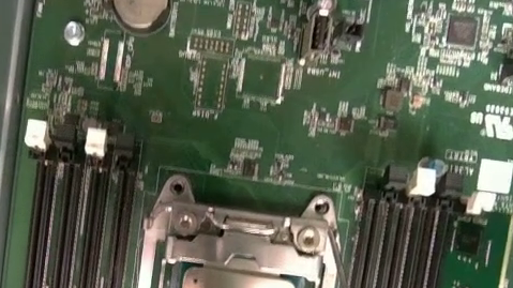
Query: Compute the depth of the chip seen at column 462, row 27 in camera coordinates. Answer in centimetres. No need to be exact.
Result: 16 cm.
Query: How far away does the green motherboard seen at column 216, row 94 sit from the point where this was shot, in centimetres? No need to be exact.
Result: 16 cm.
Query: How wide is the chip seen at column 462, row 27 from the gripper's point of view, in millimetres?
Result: 12 mm.
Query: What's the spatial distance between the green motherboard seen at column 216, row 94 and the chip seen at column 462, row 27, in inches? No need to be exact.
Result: 4 in.
